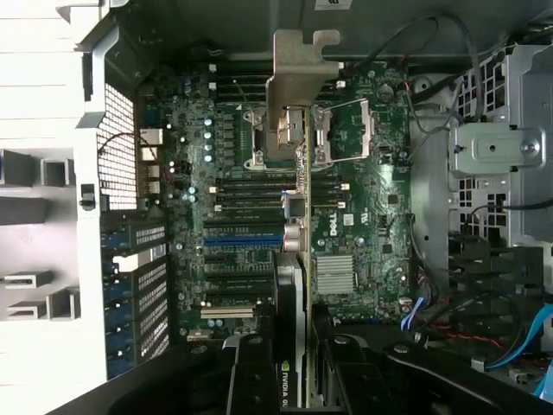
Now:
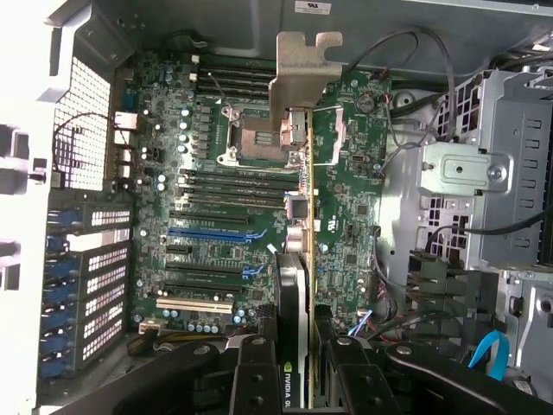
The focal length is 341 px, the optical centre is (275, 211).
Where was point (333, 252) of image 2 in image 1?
[369, 243]
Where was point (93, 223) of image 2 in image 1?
[138, 242]
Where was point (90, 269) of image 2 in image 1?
[140, 288]
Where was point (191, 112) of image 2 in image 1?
[213, 121]
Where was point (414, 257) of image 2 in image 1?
[453, 240]
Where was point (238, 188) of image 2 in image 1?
[268, 192]
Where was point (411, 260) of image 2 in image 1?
[450, 243]
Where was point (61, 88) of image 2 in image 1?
[98, 113]
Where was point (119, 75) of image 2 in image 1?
[140, 92]
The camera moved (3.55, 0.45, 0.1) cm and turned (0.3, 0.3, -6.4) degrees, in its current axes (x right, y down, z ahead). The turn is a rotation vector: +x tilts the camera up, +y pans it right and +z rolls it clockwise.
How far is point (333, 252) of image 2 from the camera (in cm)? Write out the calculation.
Same point in image 1: (369, 243)
Lens distortion: small
Without the rotation = (369, 243) rotated by (-0.3, -0.3, 6.4) degrees = (363, 255)
Disparity in x = 363 - 333 = 30 px
Pixels from centre = 363 - 275 = 88 px
Depth = (focal length × move right - pixels from centre × move ahead) / disparity = (341 × 3.55 - 88 × 0.1) / 30 = (1210.55 - 8.8) / 30 = 1201.75 / 30 = 40.1 cm
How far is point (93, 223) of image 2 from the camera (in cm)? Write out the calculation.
Same point in image 1: (138, 242)
Lens distortion: small
Without the rotation = (138, 242) rotated by (-0.3, -0.3, 6.4) degrees = (133, 228)
Disparity in x = 133 - 93 = 40 px
Pixels from centre = 133 - 275 = -142 px
Depth = (focal length × move right - pixels from centre × move ahead) / disparity = (341 × 3.55 - (-142) × 0.1) / 40 = (1210.55 - (-14.2)) / 40 = 1224.75 / 40 = 30.6 cm
